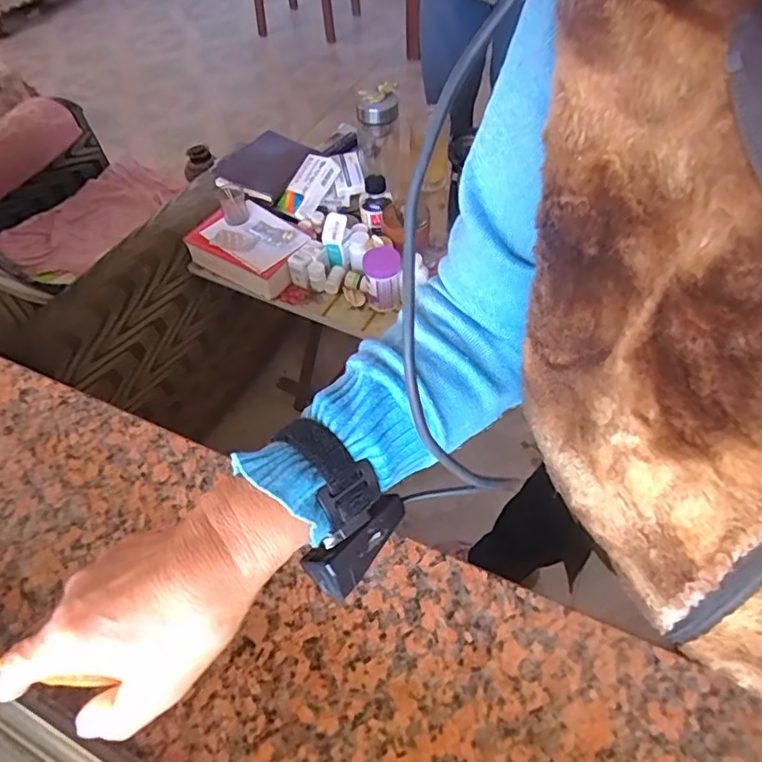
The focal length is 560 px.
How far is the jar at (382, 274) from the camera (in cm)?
97.5
